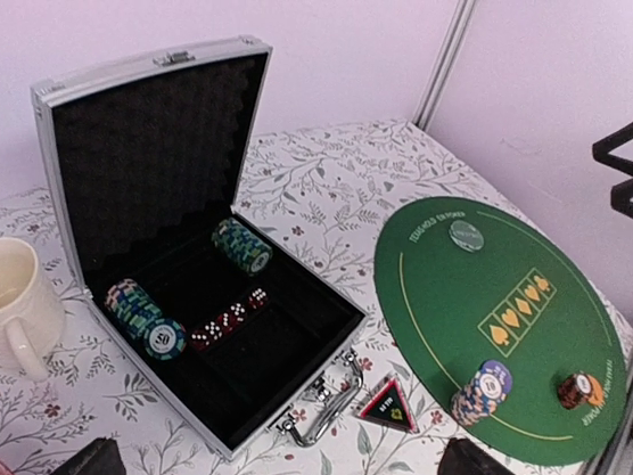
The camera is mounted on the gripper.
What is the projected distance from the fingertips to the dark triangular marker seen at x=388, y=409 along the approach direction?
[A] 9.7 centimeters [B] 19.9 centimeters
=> B
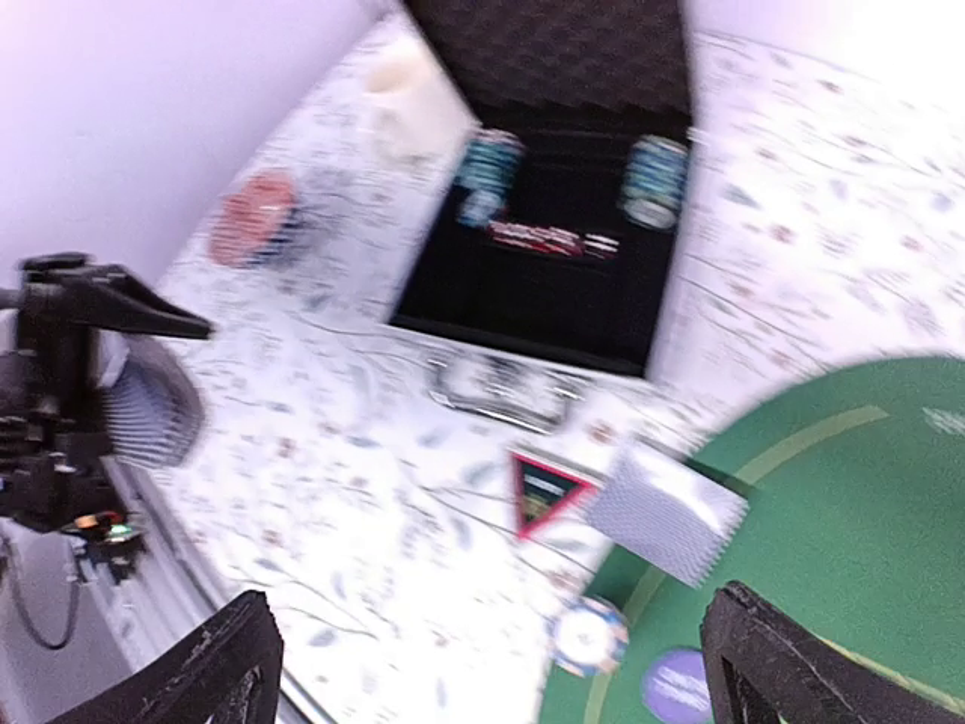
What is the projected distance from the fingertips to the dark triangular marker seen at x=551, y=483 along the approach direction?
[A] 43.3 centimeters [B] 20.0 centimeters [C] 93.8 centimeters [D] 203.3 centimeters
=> B
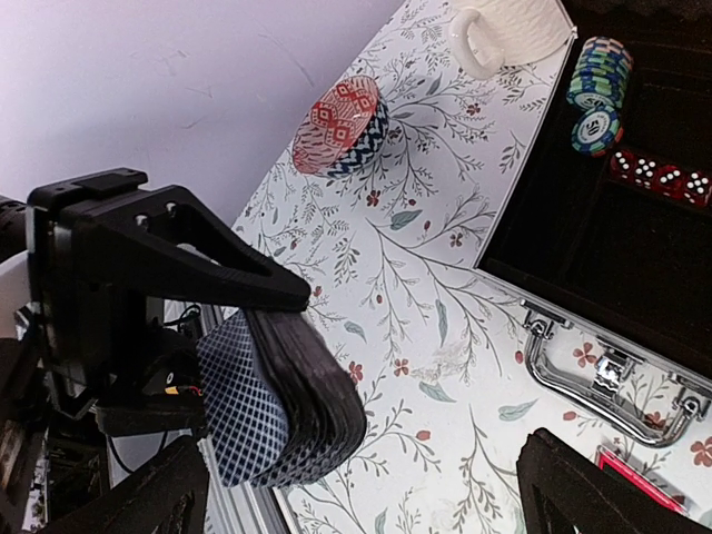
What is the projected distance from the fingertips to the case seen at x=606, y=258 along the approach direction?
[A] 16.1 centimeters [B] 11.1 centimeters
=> B
